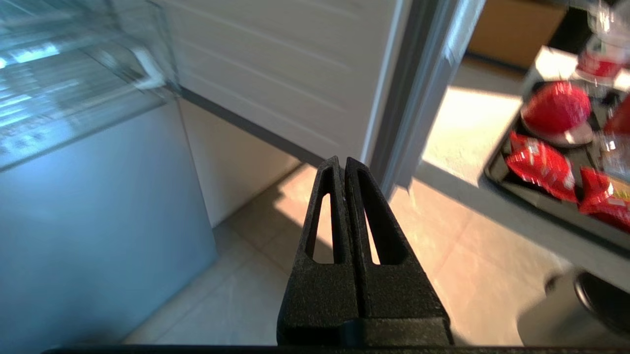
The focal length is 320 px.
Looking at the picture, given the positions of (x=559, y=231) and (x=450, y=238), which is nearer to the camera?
(x=559, y=231)

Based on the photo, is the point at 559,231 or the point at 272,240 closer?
the point at 559,231

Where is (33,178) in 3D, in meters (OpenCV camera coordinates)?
(-0.512, 0.000, 0.575)

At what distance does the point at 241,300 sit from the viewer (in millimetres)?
1163

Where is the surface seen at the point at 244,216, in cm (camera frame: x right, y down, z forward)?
(-31.4, 17.3, 142.9)

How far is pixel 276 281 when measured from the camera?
122.7 cm

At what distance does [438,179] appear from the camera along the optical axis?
0.451m

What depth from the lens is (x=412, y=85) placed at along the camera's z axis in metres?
0.316

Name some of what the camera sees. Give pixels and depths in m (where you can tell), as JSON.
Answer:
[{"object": "drawer", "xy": [58, 108]}, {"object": "red fruit", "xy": [556, 106], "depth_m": 0.467}, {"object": "black tray", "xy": [496, 172]}]

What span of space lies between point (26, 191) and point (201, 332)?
0.713 meters

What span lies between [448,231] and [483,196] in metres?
1.164

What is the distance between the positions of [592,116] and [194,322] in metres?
1.204

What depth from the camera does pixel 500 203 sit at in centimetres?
41.3

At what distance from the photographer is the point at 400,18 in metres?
0.286

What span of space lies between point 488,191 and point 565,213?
86 millimetres

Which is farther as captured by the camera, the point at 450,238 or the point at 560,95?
the point at 450,238

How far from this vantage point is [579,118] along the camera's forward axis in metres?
0.462

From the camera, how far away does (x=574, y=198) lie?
1.237 feet
